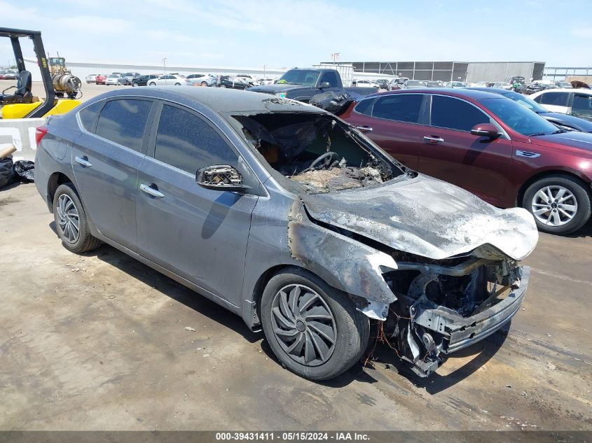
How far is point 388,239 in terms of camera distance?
108 inches

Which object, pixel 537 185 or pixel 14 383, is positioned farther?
pixel 537 185

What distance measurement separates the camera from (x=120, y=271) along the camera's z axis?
15.0ft

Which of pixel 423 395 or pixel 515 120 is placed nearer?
pixel 423 395

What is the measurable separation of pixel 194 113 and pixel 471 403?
279 centimetres

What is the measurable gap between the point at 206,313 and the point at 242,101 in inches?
70.0

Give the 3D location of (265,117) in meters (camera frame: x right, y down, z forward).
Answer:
(-0.26, -0.87, 3.92)

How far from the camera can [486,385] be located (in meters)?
3.15

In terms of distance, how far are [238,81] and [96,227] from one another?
31172mm

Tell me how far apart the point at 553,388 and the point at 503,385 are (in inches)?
13.4

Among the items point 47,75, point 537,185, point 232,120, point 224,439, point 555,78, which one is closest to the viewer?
point 224,439

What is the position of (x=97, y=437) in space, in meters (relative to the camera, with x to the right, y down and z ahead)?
(-1.07, 1.17, 2.51)

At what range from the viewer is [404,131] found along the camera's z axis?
23.0 ft

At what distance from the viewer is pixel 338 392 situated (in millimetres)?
2971

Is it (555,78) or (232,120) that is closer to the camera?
(232,120)

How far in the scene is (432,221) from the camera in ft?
10.0

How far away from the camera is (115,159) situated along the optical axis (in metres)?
3.94

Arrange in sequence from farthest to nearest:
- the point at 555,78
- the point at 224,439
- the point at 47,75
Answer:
the point at 555,78 > the point at 47,75 > the point at 224,439

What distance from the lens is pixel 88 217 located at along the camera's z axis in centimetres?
437

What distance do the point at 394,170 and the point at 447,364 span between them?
5.73 ft

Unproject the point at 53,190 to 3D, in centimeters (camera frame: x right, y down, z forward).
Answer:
(-250, -32, 480)

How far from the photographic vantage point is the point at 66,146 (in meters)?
4.49

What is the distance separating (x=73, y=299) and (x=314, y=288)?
232 cm
